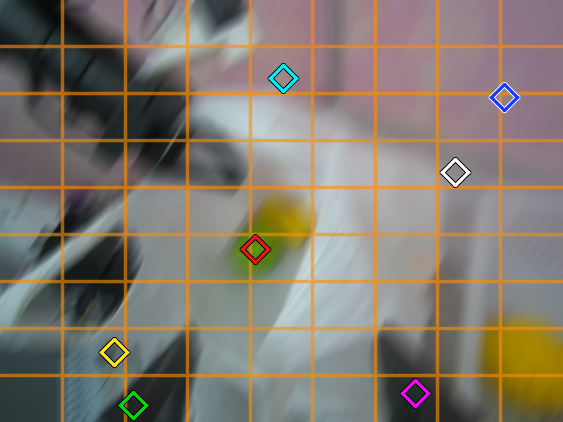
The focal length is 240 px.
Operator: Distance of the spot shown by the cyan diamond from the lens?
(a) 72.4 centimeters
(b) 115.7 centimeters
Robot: (a)
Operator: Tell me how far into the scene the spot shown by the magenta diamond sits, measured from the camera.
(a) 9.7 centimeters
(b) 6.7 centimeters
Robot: (b)
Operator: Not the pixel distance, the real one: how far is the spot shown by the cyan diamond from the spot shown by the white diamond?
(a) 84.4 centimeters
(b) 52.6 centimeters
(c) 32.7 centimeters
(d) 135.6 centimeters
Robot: (b)
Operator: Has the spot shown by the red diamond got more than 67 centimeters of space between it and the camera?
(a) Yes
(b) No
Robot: (b)
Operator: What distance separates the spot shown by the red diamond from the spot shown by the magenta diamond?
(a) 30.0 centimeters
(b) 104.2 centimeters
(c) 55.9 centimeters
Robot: (a)
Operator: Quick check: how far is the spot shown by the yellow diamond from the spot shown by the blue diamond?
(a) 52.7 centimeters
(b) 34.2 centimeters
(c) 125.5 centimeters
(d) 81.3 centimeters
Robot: (d)
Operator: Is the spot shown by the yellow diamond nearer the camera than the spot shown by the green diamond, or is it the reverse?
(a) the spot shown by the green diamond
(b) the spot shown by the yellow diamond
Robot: (a)
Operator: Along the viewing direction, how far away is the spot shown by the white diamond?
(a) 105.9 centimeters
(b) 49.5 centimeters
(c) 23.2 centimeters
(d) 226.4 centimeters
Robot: (b)
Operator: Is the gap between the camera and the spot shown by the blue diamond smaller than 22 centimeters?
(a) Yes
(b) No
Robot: (b)
